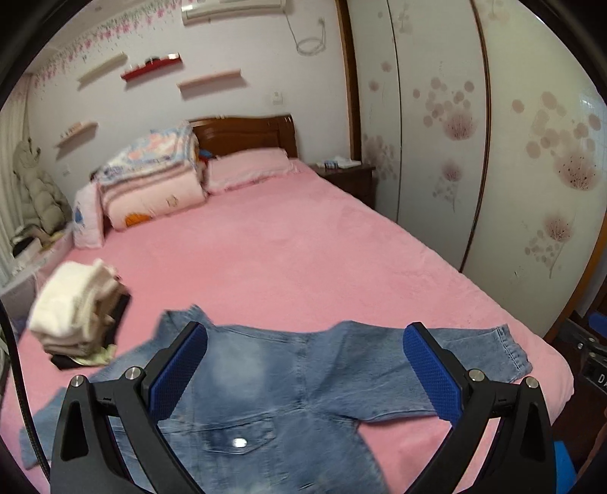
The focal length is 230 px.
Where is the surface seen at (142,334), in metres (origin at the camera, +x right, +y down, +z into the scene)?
(-0.392, 0.187, 0.452)

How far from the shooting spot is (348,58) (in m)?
1.420

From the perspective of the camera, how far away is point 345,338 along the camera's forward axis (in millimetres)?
348

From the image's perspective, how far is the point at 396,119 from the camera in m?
1.304

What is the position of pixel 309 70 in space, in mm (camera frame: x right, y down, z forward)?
(52, -1534, 1463)

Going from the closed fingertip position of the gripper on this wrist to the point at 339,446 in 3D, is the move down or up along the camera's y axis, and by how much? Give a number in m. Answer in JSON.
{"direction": "down", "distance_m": 0.214}

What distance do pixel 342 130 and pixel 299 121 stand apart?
0.394 m

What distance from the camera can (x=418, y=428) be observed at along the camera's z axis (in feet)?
0.778

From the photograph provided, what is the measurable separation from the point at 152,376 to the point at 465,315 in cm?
52.2

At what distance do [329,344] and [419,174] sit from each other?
1.349m

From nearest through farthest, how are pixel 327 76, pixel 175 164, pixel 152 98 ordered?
pixel 175 164
pixel 152 98
pixel 327 76

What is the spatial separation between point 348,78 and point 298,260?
181.9 cm

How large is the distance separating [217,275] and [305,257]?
25.7 centimetres

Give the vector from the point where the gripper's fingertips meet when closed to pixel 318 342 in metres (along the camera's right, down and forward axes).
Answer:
(0.028, 0.112, 0.257)

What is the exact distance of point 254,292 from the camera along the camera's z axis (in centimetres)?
55.7

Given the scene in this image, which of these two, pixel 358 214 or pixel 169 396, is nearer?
pixel 169 396

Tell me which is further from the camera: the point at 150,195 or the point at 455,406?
the point at 150,195

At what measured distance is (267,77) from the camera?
1.416 meters

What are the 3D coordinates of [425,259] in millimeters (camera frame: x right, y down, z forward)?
(337, 5, 581)

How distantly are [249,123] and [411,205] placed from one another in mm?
1308

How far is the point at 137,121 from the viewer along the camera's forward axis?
1243 millimetres

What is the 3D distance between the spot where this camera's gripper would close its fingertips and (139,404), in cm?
9.7

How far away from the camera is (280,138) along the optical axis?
1610 mm

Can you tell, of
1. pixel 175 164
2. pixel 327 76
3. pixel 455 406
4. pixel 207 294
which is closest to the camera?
pixel 455 406

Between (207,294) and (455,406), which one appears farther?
(207,294)

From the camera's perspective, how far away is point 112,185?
0.926m

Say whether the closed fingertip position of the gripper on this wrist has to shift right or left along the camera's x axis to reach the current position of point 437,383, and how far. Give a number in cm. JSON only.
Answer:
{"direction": "right", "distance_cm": 5.3}
